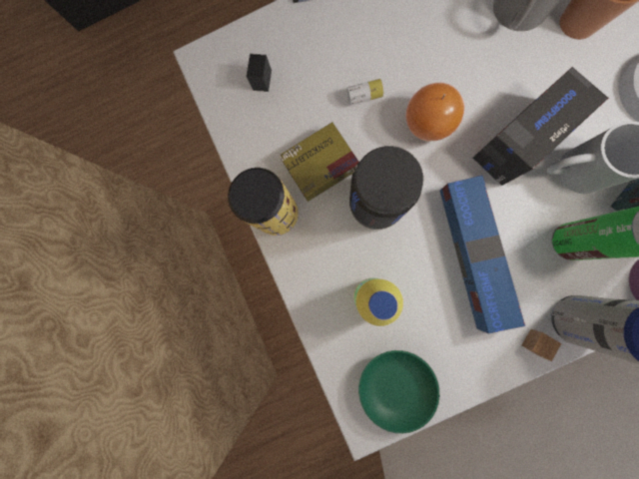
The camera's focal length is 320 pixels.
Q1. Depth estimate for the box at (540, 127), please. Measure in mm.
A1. 393 mm.

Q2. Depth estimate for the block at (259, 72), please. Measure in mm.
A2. 470 mm.

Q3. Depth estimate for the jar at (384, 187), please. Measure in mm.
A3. 351 mm.

